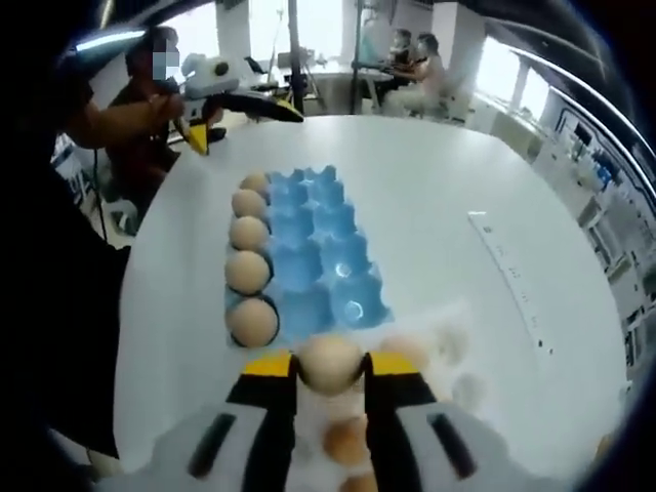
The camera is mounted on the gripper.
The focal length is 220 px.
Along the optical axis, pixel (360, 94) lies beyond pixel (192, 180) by 1.357 metres.
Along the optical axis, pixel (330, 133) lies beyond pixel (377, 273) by 0.257 metres.
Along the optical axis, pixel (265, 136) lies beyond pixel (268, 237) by 0.238 metres.
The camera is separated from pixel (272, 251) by 0.202 metres.
